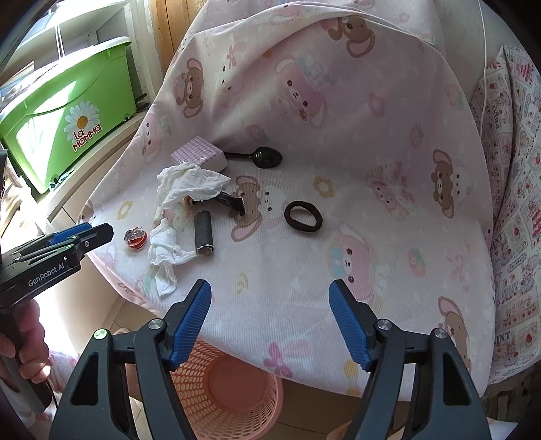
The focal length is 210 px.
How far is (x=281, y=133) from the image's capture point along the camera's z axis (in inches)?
9.42

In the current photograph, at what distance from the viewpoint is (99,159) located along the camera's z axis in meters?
0.374

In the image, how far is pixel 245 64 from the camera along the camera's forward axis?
0.586ft

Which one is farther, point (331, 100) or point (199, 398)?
point (199, 398)

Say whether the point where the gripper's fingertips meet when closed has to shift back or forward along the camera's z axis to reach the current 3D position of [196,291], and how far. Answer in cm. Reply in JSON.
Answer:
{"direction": "back", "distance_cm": 3.2}

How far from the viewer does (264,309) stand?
0.501 ft

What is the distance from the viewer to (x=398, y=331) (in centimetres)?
6.4

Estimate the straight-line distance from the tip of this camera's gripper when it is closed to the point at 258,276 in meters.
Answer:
0.044

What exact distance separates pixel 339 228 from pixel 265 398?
17.65 inches

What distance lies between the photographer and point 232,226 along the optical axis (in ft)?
0.681

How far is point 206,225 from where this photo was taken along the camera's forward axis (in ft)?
0.645

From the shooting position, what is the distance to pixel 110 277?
0.627 ft

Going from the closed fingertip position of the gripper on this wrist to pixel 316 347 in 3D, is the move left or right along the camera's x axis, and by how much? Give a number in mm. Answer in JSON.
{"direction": "right", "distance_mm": 32}

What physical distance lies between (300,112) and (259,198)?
0.110 m

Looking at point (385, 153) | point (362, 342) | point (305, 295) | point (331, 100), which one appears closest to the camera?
point (362, 342)

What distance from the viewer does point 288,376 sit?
0.121 metres

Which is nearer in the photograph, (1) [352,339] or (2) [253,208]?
(1) [352,339]

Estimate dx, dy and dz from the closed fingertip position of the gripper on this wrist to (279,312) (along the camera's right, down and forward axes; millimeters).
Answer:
(6, 29, 22)

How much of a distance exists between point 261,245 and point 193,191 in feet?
0.290

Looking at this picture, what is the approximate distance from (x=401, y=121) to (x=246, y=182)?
7.83 inches

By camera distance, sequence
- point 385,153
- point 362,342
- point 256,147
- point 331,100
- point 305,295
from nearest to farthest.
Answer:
point 362,342 → point 305,295 → point 331,100 → point 385,153 → point 256,147

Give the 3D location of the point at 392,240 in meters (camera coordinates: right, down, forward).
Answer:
(0.124, 0.013, 0.185)

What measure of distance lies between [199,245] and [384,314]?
170 mm

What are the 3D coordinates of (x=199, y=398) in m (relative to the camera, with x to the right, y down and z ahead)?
(-0.172, 0.412, 0.354)

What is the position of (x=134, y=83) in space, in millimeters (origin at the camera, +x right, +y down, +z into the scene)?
(-447, -473, 444)

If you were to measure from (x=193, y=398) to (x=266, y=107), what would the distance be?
576 millimetres

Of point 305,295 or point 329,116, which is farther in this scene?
point 329,116
